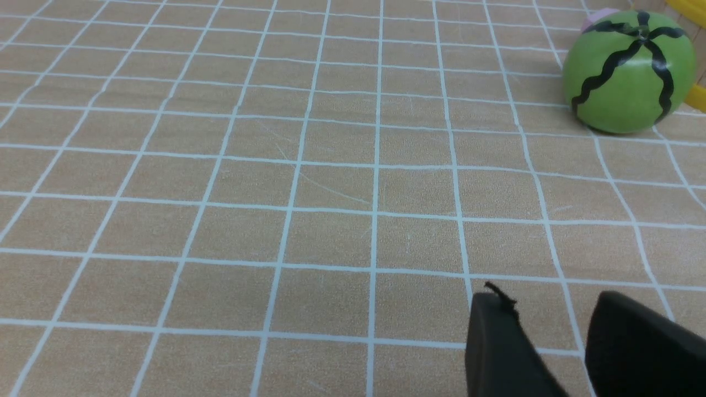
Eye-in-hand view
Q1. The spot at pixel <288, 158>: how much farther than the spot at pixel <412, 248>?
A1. Estimated 0.051m.

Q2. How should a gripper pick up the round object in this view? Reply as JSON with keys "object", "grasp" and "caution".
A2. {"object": "green ball with dark stripes", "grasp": "close the fingers evenly on opposite sides, around its widest part", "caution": "it may roll, so approach slowly and avoid nudging it or the things beside it"}

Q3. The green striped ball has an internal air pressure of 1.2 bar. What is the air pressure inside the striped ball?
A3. The air pressure inside the striped ball is 1.2 bar.

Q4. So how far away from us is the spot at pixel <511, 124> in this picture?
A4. Maybe 0.353m.

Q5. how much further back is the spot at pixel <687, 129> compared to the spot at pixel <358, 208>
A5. The spot at pixel <687, 129> sits 0.065m further back.

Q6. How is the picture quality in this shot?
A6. Evenly lit, slightly soft

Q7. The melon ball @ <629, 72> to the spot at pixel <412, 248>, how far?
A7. Best guess: 0.172m.

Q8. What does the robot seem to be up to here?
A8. It may be getting ready to reach for something on the gridded surface, though nothing is in its grip yet.

